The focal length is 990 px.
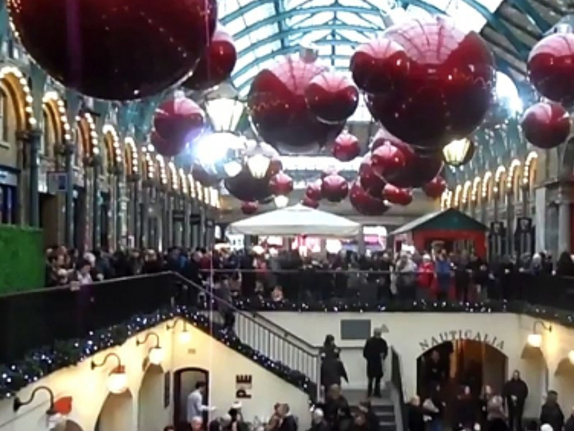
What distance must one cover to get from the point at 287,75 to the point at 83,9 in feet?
17.0

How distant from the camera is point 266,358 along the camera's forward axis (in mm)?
21432

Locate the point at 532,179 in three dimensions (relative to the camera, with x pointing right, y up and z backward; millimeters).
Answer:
(9489, 1398, -38006)

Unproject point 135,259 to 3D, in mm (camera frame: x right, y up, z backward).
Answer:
(-3263, -942, -21642)

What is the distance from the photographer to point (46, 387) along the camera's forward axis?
437 inches

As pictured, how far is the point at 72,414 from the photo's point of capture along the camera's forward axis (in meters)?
13.4

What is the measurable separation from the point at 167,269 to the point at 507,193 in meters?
23.7

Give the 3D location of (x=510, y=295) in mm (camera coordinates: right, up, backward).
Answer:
(5551, -1988, -24318)

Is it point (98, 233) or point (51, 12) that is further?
point (98, 233)

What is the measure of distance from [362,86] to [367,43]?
0.32 meters

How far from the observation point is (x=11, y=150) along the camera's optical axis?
71.1 ft

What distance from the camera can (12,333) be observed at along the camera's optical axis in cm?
1083

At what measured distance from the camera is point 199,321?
22.1 m

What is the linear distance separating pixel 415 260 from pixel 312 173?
33.1 metres

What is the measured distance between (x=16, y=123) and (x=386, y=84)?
16206 mm

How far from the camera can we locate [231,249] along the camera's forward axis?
32.3 meters

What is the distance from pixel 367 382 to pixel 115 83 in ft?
69.9

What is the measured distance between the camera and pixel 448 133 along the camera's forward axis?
755 centimetres

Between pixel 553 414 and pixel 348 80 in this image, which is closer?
pixel 348 80

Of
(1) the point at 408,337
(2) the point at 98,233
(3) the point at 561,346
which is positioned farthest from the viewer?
(2) the point at 98,233

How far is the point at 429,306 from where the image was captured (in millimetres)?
24554

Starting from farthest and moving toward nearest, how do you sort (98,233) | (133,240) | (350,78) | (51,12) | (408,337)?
(133,240)
(98,233)
(408,337)
(350,78)
(51,12)
